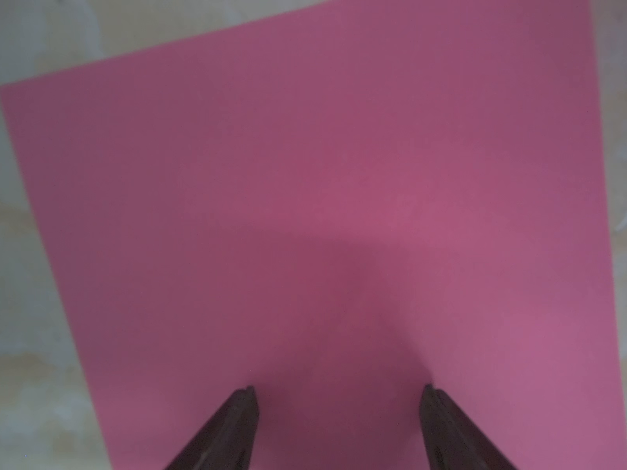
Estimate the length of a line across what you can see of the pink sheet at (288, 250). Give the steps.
True span ≈ 18.2 cm
Endpoints: (53, 270), (605, 224)
Span in the image = sqrt((605 - 53)^2 + (270 - 224)^2) = 554 px
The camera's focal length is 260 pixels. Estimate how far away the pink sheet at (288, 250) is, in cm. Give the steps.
Distance from the camera = focal length * true span / span in the image = 260 * 18.2 / 554 = 8.5 cm
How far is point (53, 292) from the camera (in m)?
0.088
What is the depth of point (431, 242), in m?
0.086
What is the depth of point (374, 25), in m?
0.081
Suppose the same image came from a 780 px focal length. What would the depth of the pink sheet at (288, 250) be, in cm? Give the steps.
Distance from the camera = focal length * true span / span in the image = 780 * 18.2 / 554 = 25.6 cm
